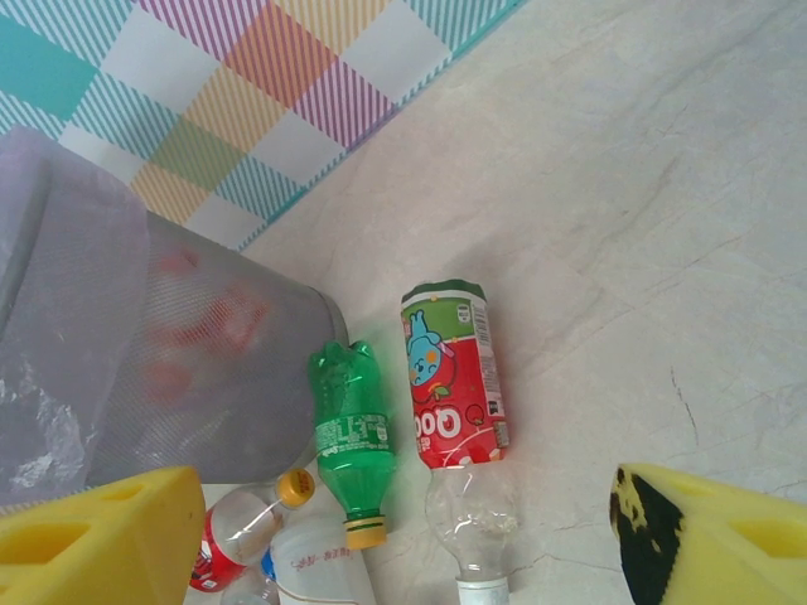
Compared with the green bottle at (349, 432), the jaws are further to the right in the image.
Looking at the gripper, you'd find the red-labelled bottle at (454, 380) off to the right in this shot.
